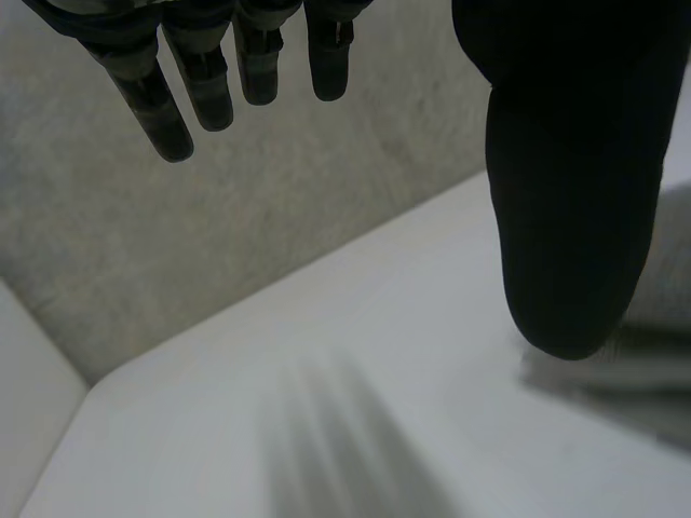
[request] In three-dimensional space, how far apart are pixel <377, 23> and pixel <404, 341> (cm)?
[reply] About 50.5 centimeters.
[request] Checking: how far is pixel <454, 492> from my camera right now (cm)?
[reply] About 24.6 centimeters.
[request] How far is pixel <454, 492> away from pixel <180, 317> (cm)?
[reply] About 52.8 centimeters.
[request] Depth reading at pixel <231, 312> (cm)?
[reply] About 65.8 centimeters.
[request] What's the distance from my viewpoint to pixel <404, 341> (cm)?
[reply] About 40.6 centimeters.
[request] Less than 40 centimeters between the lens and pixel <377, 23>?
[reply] No.
